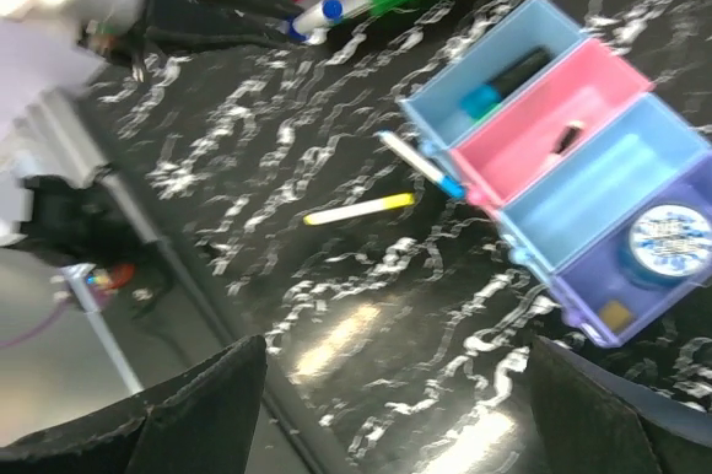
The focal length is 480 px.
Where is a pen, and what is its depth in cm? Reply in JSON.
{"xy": [390, 140], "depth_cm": 54.7}
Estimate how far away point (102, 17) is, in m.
0.221
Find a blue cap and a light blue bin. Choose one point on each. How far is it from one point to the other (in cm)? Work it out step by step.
Blue cap: at (484, 97), depth ≈ 51.1 cm
Light blue bin: at (647, 146), depth ≈ 47.0 cm
Difference across the image ≈ 16.6 cm
Depth difference = 51.1 - 47.0 = 4.1 cm
Total distance = sqrt(difference across the image^2 + depth difference^2) = sqrt(16.6^2 + 4.1^2) = 17.1 cm
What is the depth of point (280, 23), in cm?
30.0
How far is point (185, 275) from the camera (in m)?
0.597
